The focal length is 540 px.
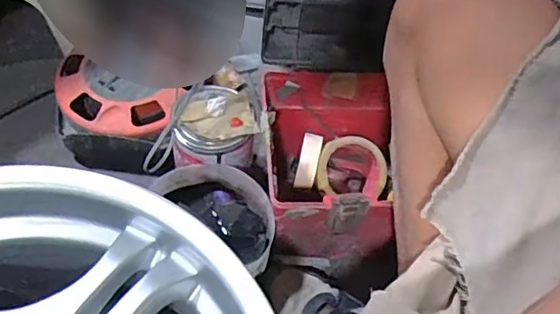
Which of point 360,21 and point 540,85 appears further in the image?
point 360,21

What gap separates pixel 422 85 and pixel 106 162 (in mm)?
471

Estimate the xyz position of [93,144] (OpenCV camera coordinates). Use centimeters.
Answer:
(-24.5, -1.7, 71.1)

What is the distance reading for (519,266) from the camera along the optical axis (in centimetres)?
37.8

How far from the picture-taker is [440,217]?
0.424 metres

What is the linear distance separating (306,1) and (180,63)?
0.263 meters

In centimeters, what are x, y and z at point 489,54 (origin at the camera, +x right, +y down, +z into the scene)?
(15.3, -7.5, 39.5)

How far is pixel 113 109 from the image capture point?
0.699m

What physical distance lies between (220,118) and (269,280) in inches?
7.87

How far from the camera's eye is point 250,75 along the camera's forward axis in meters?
0.862

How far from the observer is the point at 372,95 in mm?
707

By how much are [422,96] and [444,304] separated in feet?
0.584

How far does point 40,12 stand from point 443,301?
678mm

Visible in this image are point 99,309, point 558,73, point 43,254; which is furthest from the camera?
point 43,254

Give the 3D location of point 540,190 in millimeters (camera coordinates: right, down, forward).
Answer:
(176, 22, 364)

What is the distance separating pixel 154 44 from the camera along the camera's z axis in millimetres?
807

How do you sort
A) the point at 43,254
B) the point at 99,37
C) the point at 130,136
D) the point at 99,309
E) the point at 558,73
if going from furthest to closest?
the point at 99,37, the point at 130,136, the point at 43,254, the point at 99,309, the point at 558,73

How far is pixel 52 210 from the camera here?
19.04 inches

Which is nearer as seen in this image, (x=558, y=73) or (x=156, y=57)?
(x=558, y=73)

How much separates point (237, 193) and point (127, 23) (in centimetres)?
32.4

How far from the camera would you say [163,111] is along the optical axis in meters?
0.710

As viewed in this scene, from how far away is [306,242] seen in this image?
660mm

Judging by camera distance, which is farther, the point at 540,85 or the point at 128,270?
the point at 128,270
